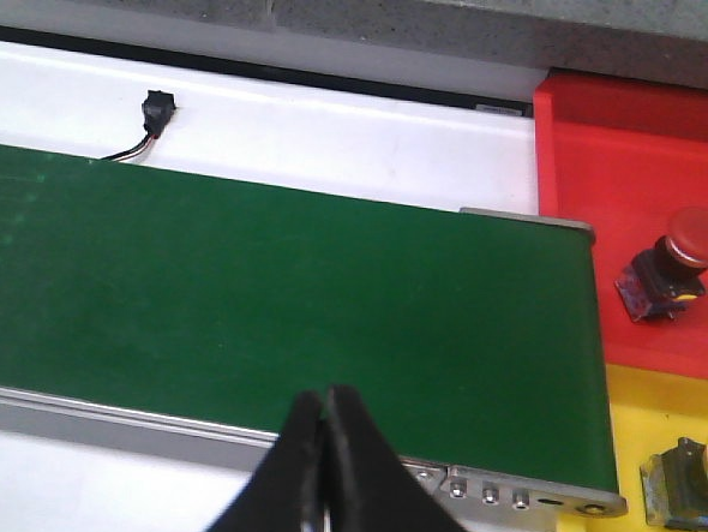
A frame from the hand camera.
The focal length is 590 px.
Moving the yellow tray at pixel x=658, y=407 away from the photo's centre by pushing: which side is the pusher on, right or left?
left
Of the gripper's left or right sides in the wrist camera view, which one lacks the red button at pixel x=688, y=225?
left
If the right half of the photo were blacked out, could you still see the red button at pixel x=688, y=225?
no
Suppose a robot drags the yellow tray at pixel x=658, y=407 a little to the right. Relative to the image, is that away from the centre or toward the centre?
away from the centre
